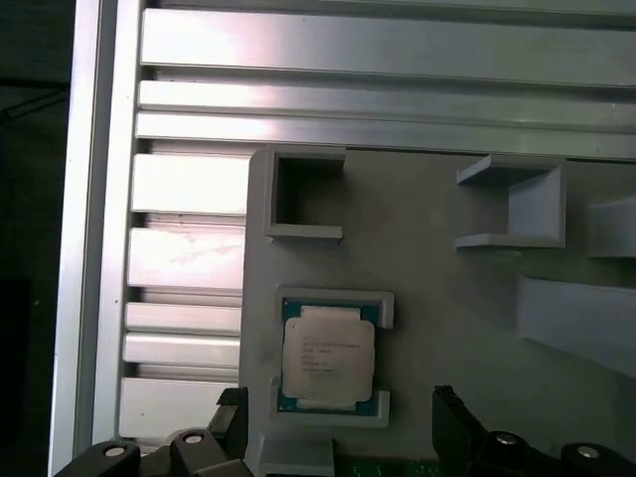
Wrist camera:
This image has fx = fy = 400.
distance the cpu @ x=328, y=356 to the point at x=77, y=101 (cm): 19
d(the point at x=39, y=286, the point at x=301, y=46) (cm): 115
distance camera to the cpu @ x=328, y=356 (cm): 18
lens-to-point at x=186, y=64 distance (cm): 21
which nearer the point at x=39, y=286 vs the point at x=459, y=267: point at x=459, y=267
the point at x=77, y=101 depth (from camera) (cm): 21
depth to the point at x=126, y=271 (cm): 21
